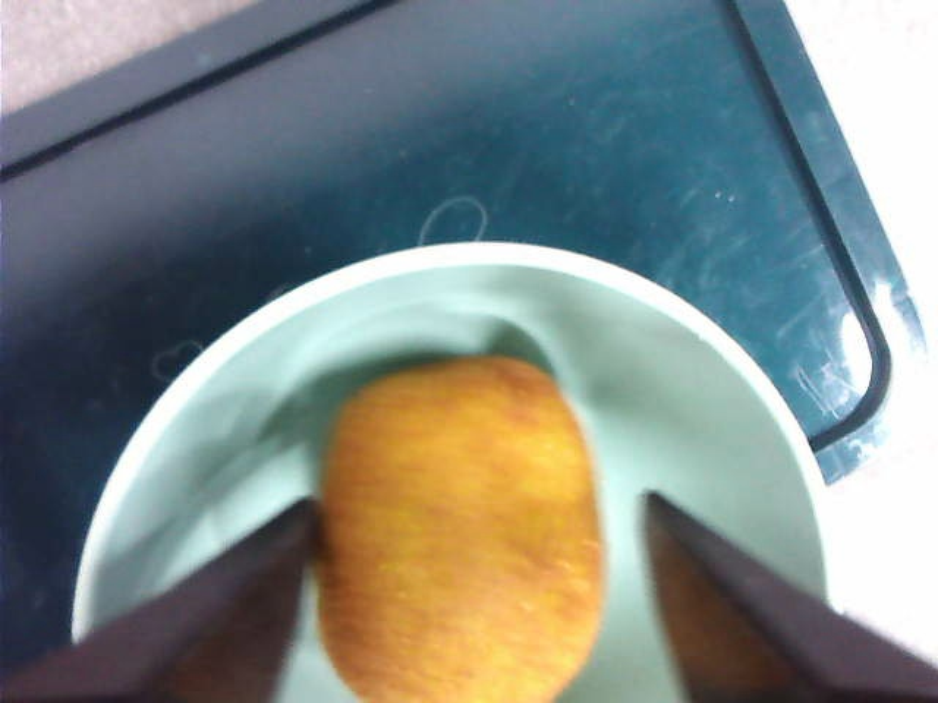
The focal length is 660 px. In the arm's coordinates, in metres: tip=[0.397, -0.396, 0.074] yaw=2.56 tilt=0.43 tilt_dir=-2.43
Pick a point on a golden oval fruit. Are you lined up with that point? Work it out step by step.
Golden oval fruit: at (462, 529)
Going straight down, the gripper lands at: (485, 511)
Gap right in the picture ≈ -0.005 m
Gap up in the picture ≈ -0.002 m
Picture right, in the arm's axes = (cos(yaw), sin(yaw)) = (cos(2.56), sin(2.56)) = (-0.836, 0.549)
Picture up, in the arm's axes = (-sin(yaw), cos(yaw)) = (-0.549, -0.836)
Move = gap right · picture right + gap up · picture up = -0.005 · (-0.836, 0.549) + (-0.002) · (-0.549, -0.836) = (0.005, -0.001) m
New position = tip + move = (0.397, -0.396) + (0.005, -0.001) = (0.402, -0.397) m
Length of the move = √(0.005² + (-0.001)²) = 0.005 m
Lined up (within 0.02 m)? 0.005 < 0.02, so yes
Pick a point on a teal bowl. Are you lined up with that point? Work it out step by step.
Teal bowl: at (733, 440)
Going straight down, the gripper lands at: (485, 511)
Gap right in the picture ≈ 0.047 m
Gap up in the picture ≈ 0.013 m
Picture right, in the arm's axes = (cos(yaw), sin(yaw)) = (cos(2.56), sin(2.56)) = (-0.836, 0.549)
Picture up, in the arm's axes = (-sin(yaw), cos(yaw)) = (-0.549, -0.836)
Move = gap right · picture right + gap up · picture up = 0.047 · (-0.836, 0.549) + 0.013 · (-0.549, -0.836) = (-0.046, 0.015) m
New position = tip + move = (0.397, -0.396) + (-0.046, 0.015) = (0.351, -0.381) m
Length of the move = √((-0.046)² + 0.015²) = 0.048 m
Lined up (within 0.02 m)? 0.048 ≥ 0.02, so no
